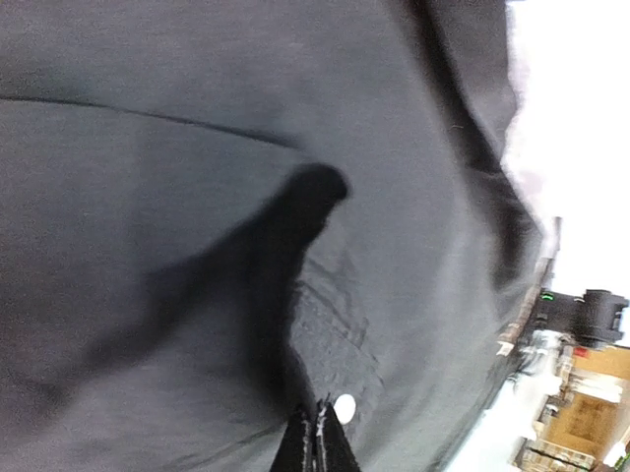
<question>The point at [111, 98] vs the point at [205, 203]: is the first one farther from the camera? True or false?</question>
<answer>false</answer>
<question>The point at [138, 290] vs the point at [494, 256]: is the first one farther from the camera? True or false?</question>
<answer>false</answer>
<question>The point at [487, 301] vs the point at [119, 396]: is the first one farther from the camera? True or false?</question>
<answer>true</answer>
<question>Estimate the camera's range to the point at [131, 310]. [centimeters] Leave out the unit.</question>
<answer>9.9</answer>
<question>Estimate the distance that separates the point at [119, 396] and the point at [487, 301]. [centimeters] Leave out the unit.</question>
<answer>29.3</answer>
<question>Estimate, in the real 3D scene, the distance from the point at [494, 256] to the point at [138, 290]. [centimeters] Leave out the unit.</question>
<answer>27.8</answer>
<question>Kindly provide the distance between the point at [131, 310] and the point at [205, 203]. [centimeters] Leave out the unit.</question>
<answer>4.5</answer>
